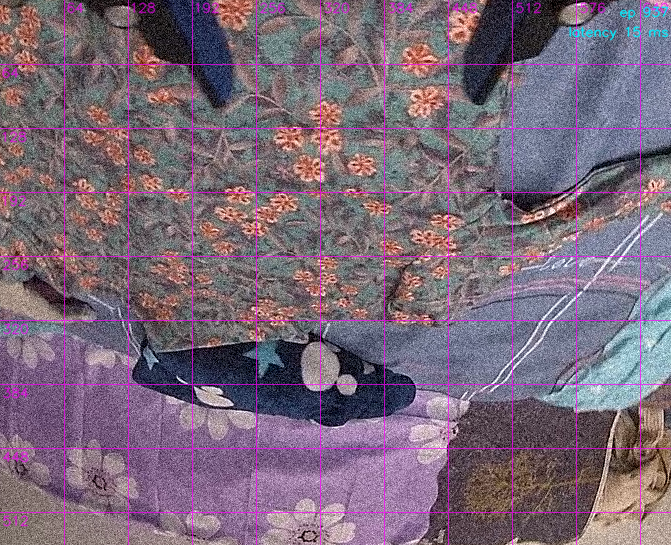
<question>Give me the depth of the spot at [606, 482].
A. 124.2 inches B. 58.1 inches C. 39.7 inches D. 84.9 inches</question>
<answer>C</answer>
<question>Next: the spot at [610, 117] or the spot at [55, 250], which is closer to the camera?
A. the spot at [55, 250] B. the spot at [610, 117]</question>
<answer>B</answer>
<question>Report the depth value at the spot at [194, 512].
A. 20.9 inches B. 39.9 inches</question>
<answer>B</answer>
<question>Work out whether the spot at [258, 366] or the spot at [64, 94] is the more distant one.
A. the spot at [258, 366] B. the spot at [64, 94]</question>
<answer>A</answer>
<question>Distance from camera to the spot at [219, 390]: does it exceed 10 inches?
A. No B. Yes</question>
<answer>B</answer>
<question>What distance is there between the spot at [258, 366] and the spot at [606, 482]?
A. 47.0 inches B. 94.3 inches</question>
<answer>A</answer>
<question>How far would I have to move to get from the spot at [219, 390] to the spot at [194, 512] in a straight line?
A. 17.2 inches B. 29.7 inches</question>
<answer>B</answer>
